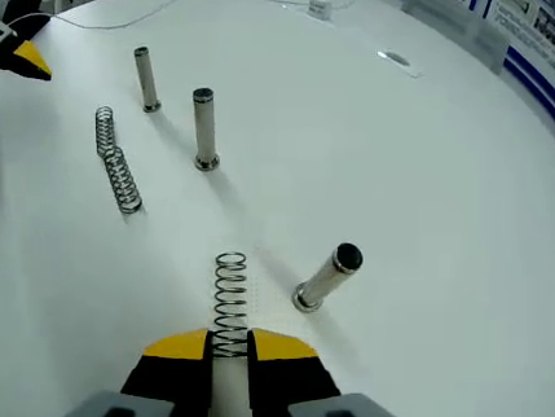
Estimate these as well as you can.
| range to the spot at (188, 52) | 27 cm |
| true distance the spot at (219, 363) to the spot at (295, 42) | 38 cm |
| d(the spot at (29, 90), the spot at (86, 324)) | 31 cm |
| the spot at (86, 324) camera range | 11 cm |
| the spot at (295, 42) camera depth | 33 cm |
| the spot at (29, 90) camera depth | 21 cm |
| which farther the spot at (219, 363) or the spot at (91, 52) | the spot at (91, 52) |
